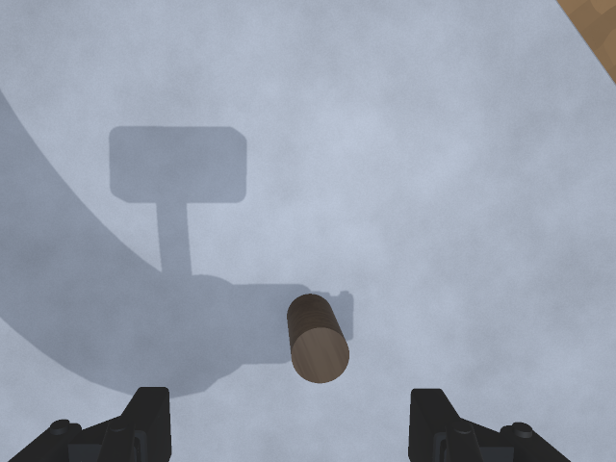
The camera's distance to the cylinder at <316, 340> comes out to two hundred eight millimetres.
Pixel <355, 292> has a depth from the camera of two hundred sixty-six millimetres.
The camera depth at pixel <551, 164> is two hundred sixty-five millimetres.
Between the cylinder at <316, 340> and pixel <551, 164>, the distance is one hundred sixty-seven millimetres.
